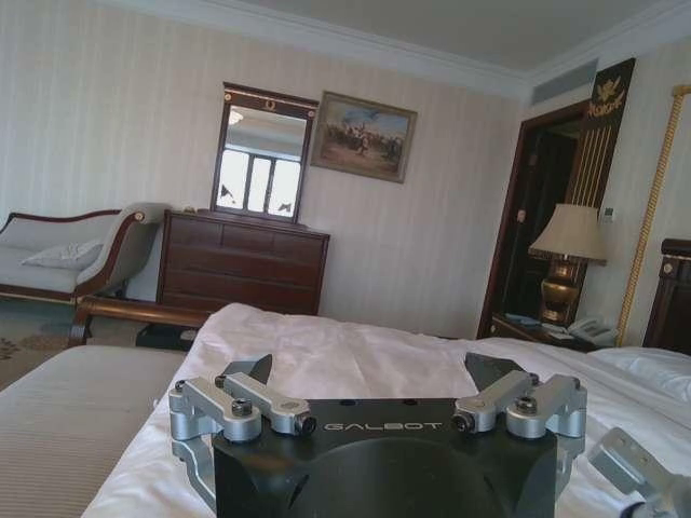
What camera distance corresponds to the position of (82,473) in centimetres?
86.0

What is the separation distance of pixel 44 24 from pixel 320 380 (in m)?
3.548

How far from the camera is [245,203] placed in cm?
344.3

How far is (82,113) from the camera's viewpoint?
3.188 meters

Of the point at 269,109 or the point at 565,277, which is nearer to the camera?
the point at 565,277

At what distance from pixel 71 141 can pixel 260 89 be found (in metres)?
1.487

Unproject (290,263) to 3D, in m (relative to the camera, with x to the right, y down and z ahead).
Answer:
(-0.413, -0.005, 3.126)

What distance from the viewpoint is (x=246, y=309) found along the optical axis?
1.586m

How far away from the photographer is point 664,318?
2.075 metres

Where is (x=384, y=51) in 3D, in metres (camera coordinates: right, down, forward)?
(0.308, -1.749, 3.471)

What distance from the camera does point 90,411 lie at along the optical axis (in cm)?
107.9

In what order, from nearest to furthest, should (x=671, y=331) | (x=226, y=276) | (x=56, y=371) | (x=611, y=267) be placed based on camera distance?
(x=56, y=371)
(x=671, y=331)
(x=611, y=267)
(x=226, y=276)

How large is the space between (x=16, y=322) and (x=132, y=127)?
5.238 ft

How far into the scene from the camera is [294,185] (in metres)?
3.484

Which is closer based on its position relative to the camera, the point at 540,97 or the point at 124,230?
the point at 124,230

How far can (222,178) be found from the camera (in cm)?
337.8

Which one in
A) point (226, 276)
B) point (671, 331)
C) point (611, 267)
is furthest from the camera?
point (226, 276)

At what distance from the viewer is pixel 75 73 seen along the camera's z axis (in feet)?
10.303

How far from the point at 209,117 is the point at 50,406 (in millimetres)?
2744

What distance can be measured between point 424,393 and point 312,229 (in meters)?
2.592

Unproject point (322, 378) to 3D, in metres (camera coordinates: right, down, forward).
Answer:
(-0.064, 0.291, 1.086)

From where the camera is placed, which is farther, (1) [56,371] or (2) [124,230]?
(2) [124,230]

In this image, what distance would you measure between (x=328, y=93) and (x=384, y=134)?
56.6cm
